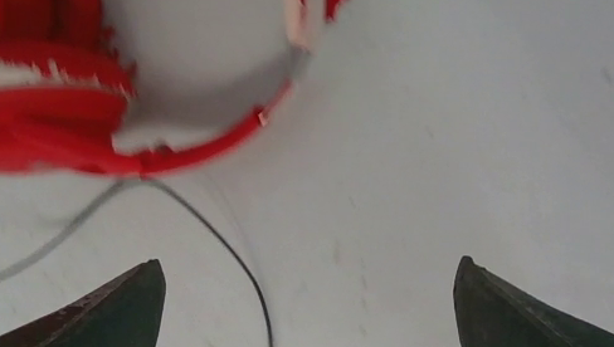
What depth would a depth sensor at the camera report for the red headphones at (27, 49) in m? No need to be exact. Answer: ~0.24 m
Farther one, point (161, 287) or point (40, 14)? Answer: Point (40, 14)
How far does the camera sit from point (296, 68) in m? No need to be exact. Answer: ~0.26 m
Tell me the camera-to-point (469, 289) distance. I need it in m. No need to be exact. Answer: ~0.13 m
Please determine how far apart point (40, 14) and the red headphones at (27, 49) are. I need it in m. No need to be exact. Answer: ~0.03 m
